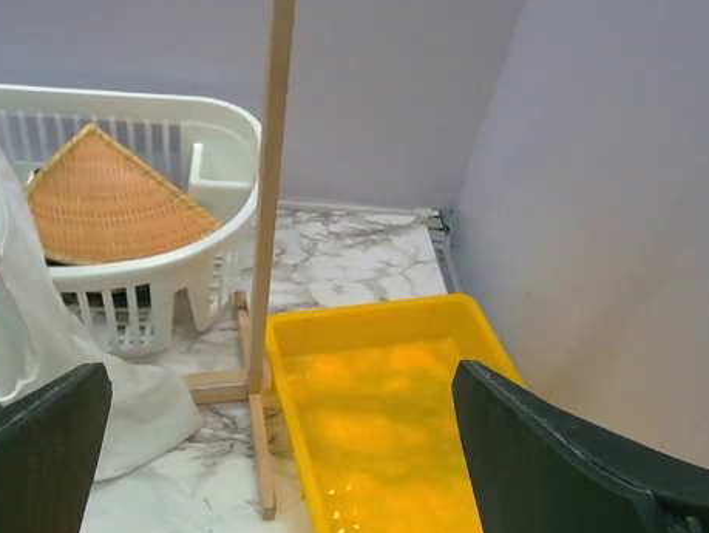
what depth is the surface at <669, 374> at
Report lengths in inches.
around 19.2 in

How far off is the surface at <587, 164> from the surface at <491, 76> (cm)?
around 25.1 cm

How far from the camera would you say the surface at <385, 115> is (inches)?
around 32.7 in

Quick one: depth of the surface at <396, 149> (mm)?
around 869 mm

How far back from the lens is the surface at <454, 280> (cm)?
around 84.7 cm

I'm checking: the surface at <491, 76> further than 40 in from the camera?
nope

